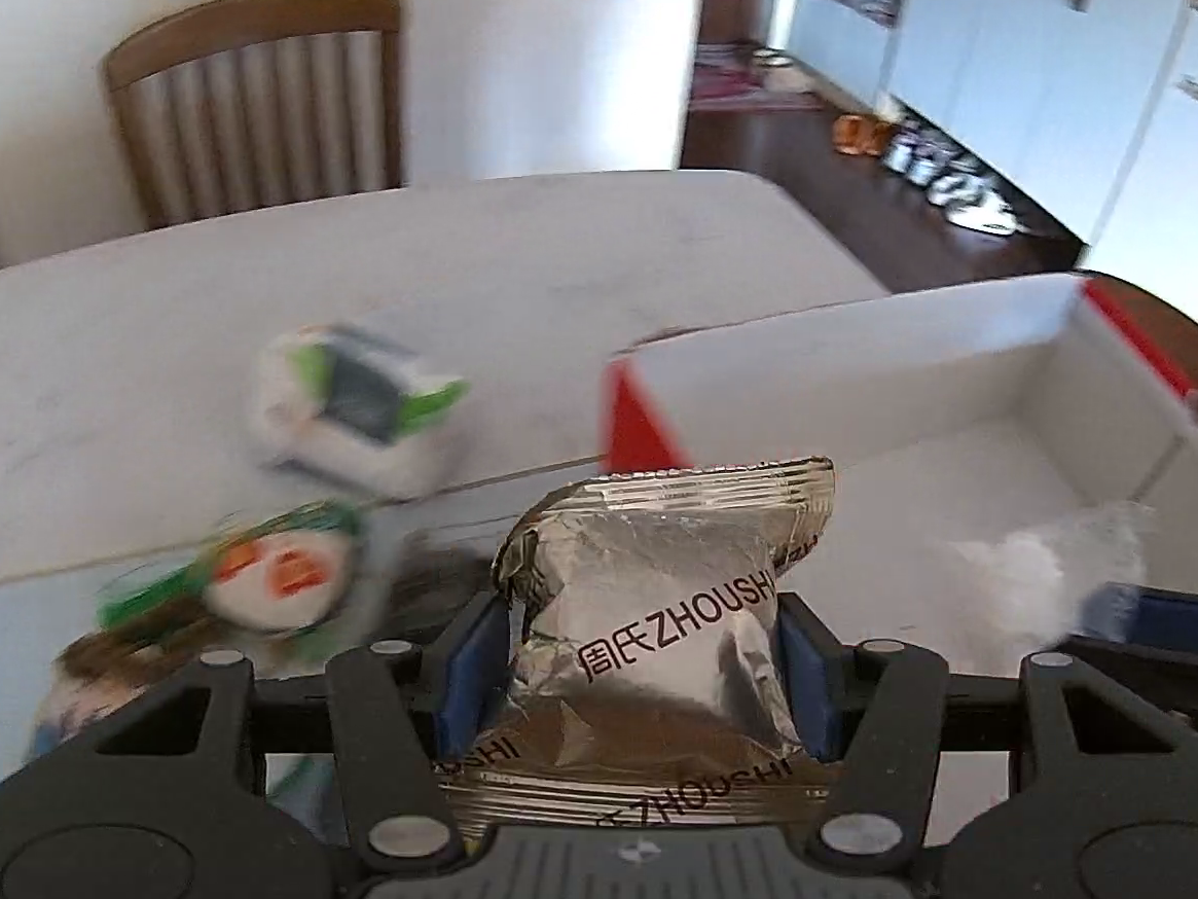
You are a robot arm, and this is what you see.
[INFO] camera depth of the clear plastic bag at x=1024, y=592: 0.166 m.
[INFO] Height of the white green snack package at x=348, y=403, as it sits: 0.061 m.
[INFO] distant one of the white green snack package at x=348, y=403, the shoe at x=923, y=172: The shoe.
